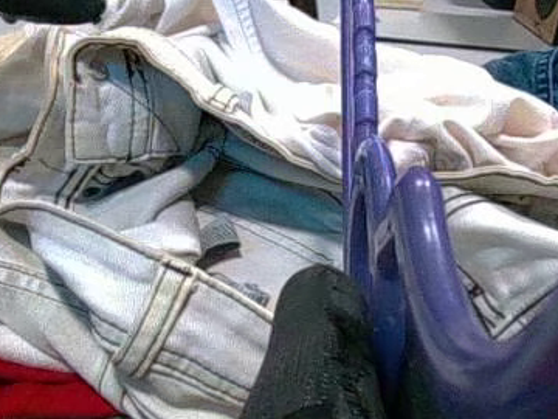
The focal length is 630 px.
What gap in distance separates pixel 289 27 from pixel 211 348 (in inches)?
7.15

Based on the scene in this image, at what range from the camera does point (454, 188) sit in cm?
25.2

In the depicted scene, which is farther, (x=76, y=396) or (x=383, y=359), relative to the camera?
(x=76, y=396)

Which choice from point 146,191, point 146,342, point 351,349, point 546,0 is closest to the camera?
point 351,349

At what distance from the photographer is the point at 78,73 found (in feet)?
0.877

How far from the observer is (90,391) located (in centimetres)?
23.1

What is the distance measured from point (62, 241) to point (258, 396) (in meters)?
0.177

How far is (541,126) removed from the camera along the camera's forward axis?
282 mm

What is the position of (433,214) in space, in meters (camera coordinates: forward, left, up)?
(0.071, -0.018, -0.001)

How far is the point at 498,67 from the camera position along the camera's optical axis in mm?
398

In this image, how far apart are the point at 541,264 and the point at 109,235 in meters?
0.156

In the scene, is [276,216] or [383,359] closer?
[383,359]

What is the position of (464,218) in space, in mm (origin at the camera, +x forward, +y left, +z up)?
(238, -72, -4)

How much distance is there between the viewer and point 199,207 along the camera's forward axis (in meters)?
0.311

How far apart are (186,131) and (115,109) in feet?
0.138

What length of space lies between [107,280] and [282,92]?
0.125 m

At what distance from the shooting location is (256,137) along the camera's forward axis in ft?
0.831

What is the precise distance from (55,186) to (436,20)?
81.7cm

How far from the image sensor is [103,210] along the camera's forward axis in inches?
11.53

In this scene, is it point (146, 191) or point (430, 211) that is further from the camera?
point (146, 191)

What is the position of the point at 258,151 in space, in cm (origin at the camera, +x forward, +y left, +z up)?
(31.9, 1.0, 2.9)

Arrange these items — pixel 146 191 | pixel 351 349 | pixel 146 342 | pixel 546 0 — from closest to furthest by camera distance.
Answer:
pixel 351 349 → pixel 146 342 → pixel 146 191 → pixel 546 0

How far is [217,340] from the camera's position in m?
0.203
